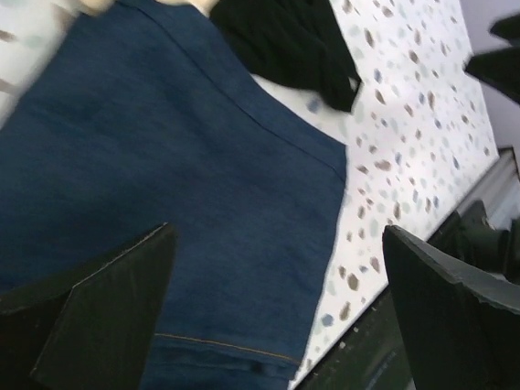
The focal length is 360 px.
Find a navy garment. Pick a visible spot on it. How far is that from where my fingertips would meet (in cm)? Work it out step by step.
Where the fingertips would meet: at (278, 232), depth ≈ 14.8 cm
Navy garment: at (144, 128), depth ≈ 21.5 cm
Forward = object depth - fingertip depth = 21.5 - 14.8 = 6.7 cm
Right of the fingertips ≈ -8.5 cm
Down from the fingertips ≈ -5.1 cm
Straight-line distance = √(forward² + right² + down²) = √(6.7² + (-8.5)² + (-5.1)²) = 12.0 cm
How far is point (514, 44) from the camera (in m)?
0.22
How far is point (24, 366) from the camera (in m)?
0.07
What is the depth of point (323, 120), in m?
0.36
